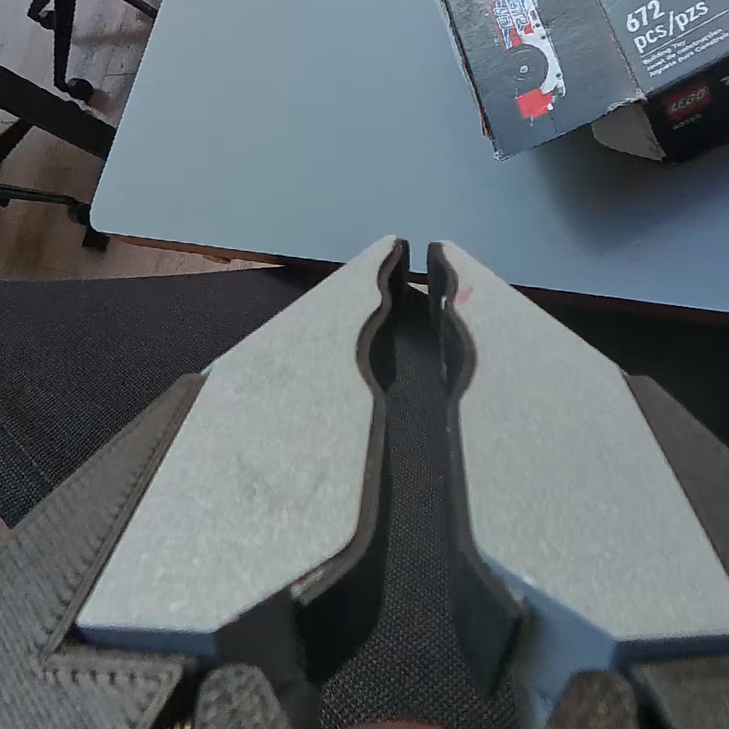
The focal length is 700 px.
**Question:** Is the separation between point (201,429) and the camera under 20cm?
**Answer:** Yes.

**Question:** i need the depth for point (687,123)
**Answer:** Depth: 30.6cm.

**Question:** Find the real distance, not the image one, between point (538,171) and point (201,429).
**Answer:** approx 34.2cm

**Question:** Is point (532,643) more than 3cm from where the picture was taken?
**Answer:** Yes.

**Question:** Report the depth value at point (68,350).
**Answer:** The depth is 32.7cm.

